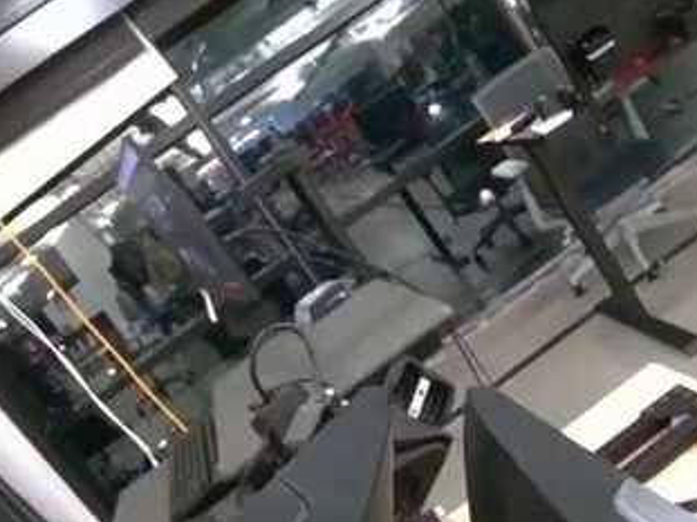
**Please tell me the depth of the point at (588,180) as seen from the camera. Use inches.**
132.8 inches.

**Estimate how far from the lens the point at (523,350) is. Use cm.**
334.0 centimeters.

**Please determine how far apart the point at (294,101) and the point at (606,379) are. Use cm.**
207.4 centimeters.

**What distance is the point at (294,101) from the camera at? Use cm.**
377.9 centimeters.

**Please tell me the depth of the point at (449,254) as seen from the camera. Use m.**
4.141 meters.

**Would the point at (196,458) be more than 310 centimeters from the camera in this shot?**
No.

